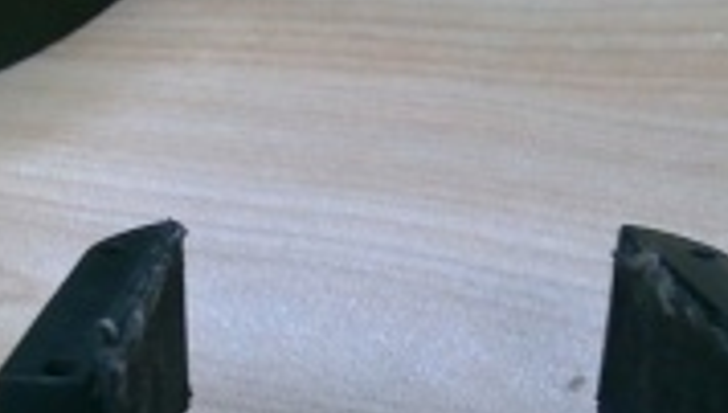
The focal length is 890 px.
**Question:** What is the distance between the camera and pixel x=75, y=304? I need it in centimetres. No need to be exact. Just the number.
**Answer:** 8

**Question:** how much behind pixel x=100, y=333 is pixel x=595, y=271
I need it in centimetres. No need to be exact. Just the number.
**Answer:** 6

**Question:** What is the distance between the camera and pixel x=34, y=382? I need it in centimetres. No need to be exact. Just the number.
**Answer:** 7

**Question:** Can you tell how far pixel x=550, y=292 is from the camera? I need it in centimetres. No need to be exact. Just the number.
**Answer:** 13

